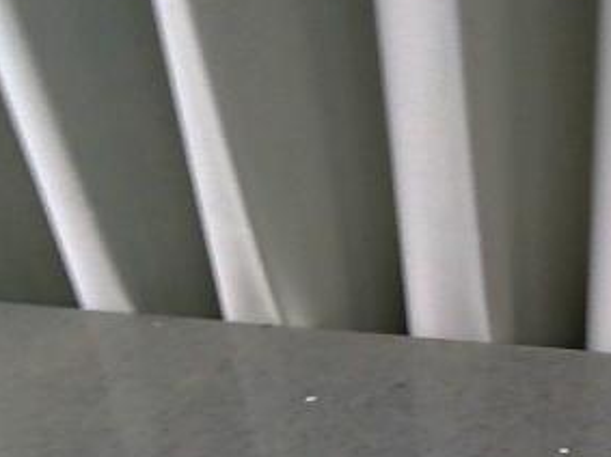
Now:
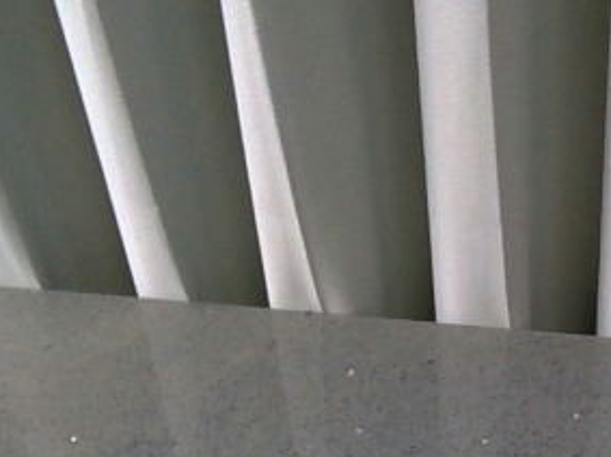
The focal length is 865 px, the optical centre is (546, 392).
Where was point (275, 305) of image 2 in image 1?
[229, 316]
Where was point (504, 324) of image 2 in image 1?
[484, 337]
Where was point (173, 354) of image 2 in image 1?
[113, 379]
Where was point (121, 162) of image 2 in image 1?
[48, 162]
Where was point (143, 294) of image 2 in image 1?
[83, 305]
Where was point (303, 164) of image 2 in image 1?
[252, 164]
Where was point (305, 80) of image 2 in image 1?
[250, 69]
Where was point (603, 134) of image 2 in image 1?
[592, 126]
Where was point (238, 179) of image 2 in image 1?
[184, 178]
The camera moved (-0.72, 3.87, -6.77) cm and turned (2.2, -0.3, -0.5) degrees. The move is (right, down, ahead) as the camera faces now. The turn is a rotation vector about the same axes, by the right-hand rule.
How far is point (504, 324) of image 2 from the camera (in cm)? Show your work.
Same point in image 1: (484, 337)
Lens distortion: small
With the camera's turn undone = (484, 337) rotated by (-2.2, 0.3, 0.5) degrees = (489, 370)
Disparity in y = 370 - 324 = 46 px
Pixels from centre = 370 - 392 = -22 px
Depth = (focal length × move down - pixels from centre × move ahead) / disparity = (865 × 3.87 - (-22) × (-6.77)) / 46 = (3347.55 - 148.94) / 46 = 3198.61 / 46 = 69.5 cm
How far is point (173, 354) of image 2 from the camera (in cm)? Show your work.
Same point in image 1: (113, 379)
Lens distortion: small
With the camera's turn undone = (113, 379) rotated by (-2.2, 0.3, 0.5) degrees = (119, 408)
Disparity in x = 119 - 173 = -54 px
Pixels from centre = 119 - 546 = -427 px
Depth = (focal length × move right - pixels from centre × move ahead) / disparity = (865 × (-0.72) - (-427) × (-6.77)) / (-54) = (-622.8 - 2890.79) / (-54) = -3513.59 / (-54) = 65.1 cm
